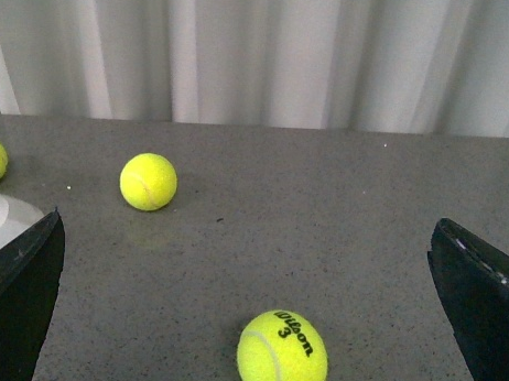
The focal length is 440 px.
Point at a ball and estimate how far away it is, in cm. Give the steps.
Location: (281, 347)
Edge pixels: (237, 349), (325, 349)
Apparent size = 325 - 237 = 88 px
Actual size: about 6.5 cm
Distance from the camera = focal length * actual size / apparent size = 440 * 6.5 / 88 = 32.5 cm
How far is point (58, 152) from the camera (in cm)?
64.7
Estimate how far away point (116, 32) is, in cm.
65.6
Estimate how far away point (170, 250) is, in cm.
47.1
